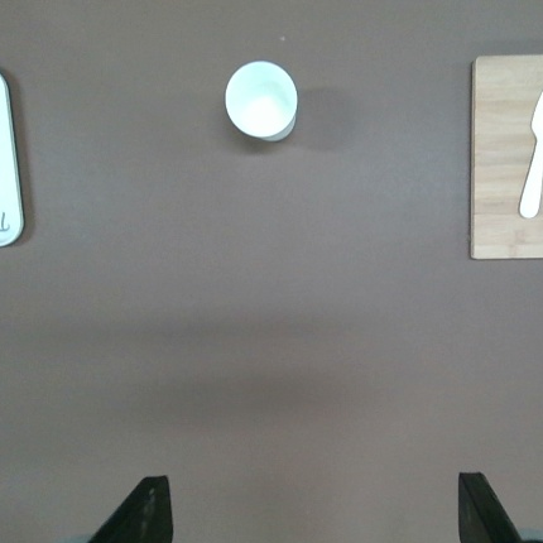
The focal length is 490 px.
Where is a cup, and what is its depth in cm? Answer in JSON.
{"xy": [260, 91], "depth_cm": 54.7}
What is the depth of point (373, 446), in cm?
65.0
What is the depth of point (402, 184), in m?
0.604
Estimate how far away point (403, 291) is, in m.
0.621
